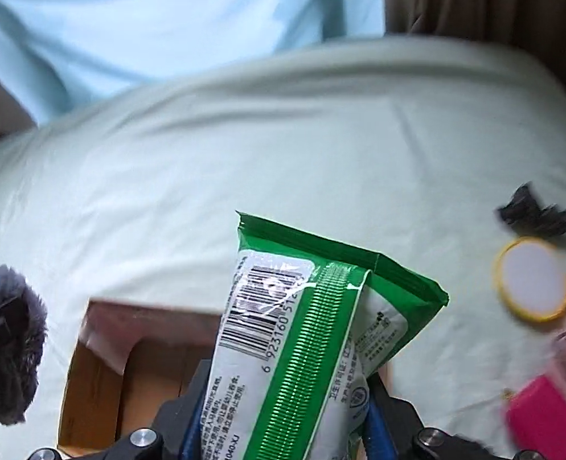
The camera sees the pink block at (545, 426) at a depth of 221 millimetres.
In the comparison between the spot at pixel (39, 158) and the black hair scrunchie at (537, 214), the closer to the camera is the black hair scrunchie at (537, 214).
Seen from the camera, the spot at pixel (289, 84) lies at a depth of 564 millimetres.
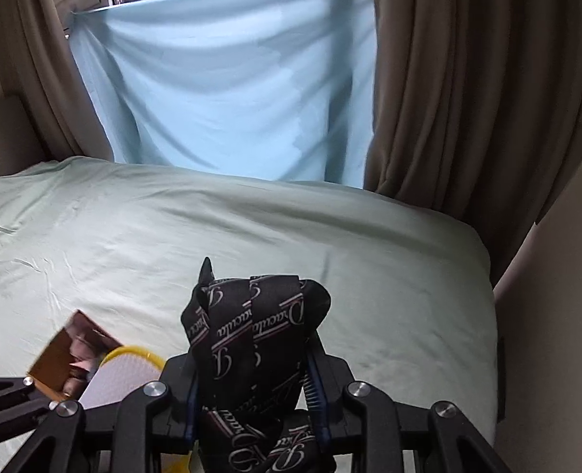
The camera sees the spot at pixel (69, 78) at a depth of 790 millimetres.
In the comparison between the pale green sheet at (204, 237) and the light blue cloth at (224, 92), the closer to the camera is the pale green sheet.
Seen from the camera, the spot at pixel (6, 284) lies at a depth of 531 millimetres.
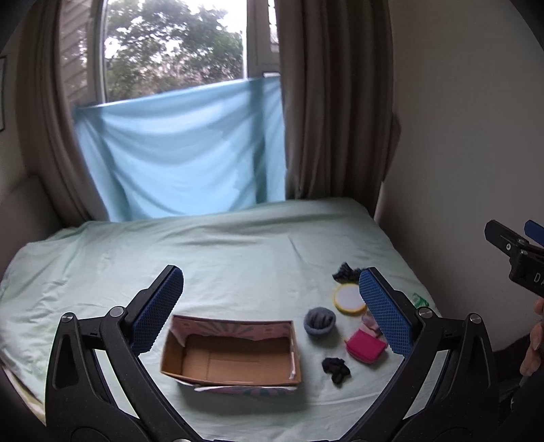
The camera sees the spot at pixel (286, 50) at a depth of 623 millimetres.
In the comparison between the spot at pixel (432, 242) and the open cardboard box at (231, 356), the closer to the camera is the open cardboard box at (231, 356).
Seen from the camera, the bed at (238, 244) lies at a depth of 866 millimetres.
